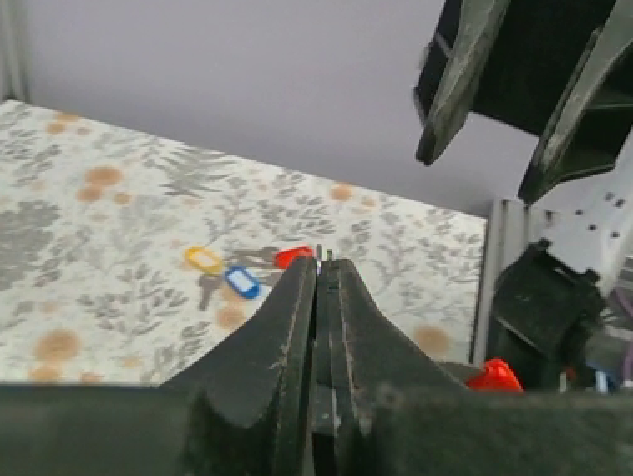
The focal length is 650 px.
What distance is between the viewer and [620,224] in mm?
513

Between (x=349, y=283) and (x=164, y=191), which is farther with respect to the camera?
(x=164, y=191)

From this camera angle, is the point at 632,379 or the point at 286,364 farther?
the point at 632,379

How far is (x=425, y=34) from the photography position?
773 mm

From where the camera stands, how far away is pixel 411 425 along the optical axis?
0.03 metres

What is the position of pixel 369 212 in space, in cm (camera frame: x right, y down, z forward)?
(6.8, -3.2, 82.1)

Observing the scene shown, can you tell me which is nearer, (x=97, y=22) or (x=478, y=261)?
(x=478, y=261)

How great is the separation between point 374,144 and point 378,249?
0.18 meters

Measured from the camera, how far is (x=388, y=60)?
2.645 ft

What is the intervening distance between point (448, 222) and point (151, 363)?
409mm

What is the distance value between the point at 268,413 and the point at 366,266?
2.311 feet

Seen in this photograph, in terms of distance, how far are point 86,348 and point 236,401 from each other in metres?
0.58

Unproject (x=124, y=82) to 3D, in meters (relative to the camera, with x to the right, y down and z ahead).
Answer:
(-0.280, -0.227, 0.937)

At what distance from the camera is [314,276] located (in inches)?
5.04

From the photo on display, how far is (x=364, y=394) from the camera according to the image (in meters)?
0.07

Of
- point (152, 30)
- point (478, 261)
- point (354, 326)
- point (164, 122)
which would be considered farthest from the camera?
point (164, 122)

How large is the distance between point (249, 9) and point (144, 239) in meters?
0.32

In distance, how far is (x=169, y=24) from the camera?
33.98 inches

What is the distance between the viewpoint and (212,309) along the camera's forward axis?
2.176 ft

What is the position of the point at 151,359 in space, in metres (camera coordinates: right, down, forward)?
(-0.151, 0.111, 0.606)

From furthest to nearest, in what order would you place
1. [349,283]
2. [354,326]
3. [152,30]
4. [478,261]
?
1. [152,30]
2. [478,261]
3. [349,283]
4. [354,326]

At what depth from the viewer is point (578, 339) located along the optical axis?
522 millimetres

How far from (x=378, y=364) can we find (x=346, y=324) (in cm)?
1.5
